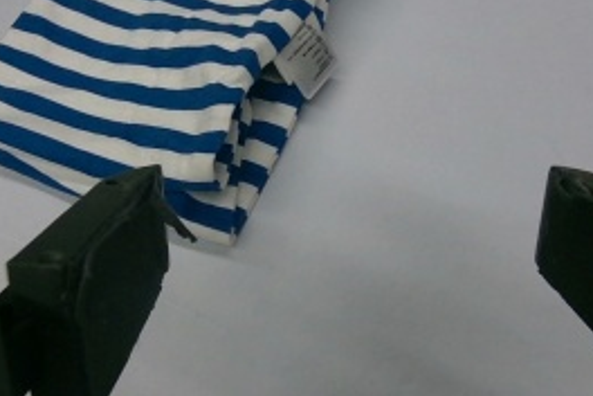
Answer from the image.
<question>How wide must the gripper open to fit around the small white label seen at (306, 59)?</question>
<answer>About 22 mm, judging by the image.</answer>
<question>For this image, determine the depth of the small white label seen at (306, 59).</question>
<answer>Roughly 199 mm from the viewpoint.</answer>
